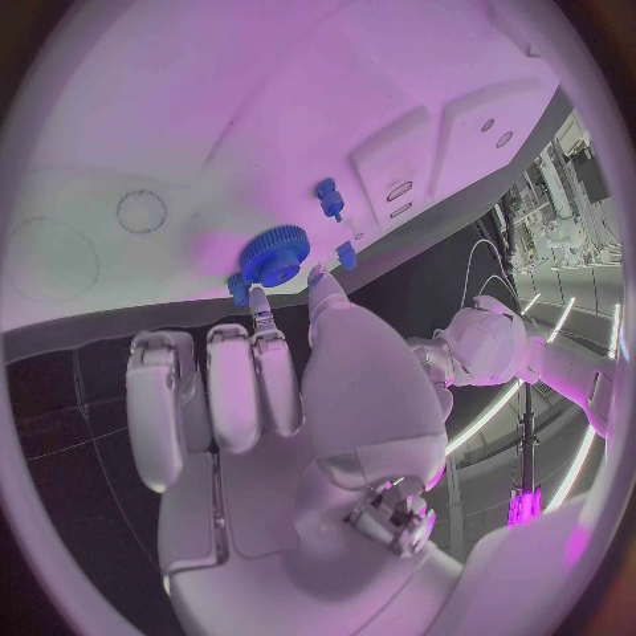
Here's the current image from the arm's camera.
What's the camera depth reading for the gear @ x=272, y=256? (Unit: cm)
12.7 cm.

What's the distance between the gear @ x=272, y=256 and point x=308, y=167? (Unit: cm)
5.9 cm.

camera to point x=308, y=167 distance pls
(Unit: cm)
8.3 cm.

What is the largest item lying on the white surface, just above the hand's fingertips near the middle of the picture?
A blue gear

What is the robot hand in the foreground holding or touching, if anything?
Its thumb and a finger are right at the large blue gear, as if pinching or about to pinch it.

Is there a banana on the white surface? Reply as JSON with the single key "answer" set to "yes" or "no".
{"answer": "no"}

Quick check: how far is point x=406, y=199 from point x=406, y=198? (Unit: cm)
0.4 cm.

